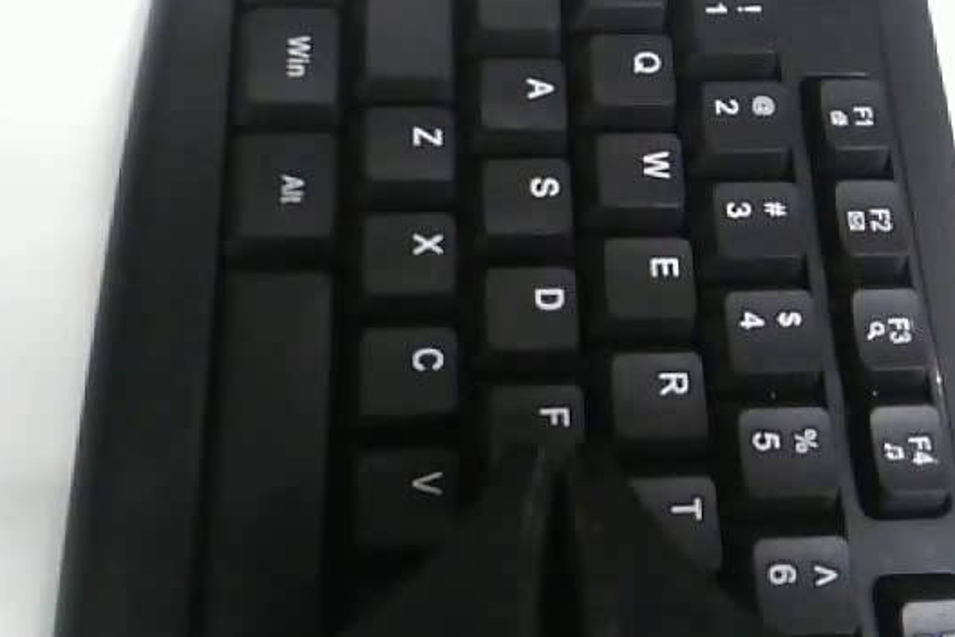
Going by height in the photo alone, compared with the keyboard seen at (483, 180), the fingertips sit lower.
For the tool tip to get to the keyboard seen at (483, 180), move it 1.1 centimeters to the left, 4.2 centimeters up and 4.1 centimeters forward.
